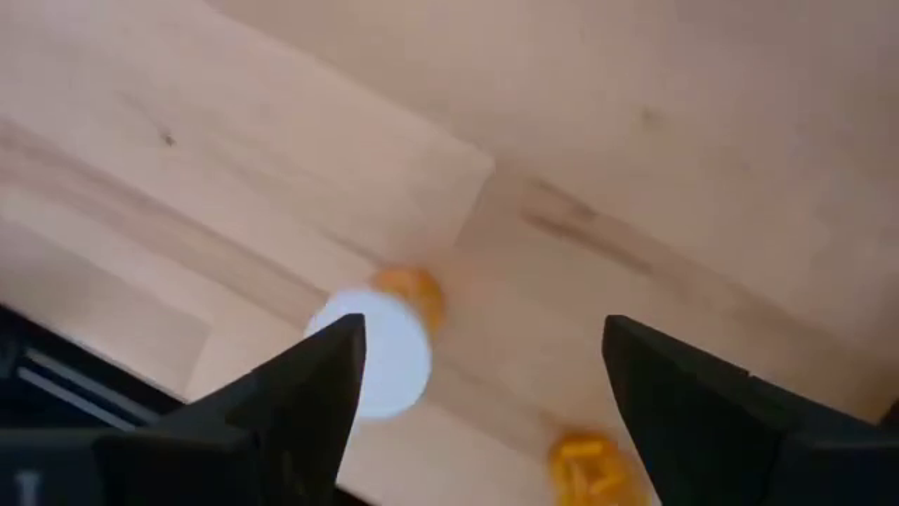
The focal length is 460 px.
L/R of the white cap seen at x=382, y=356 w.r.t. gripper: Left.
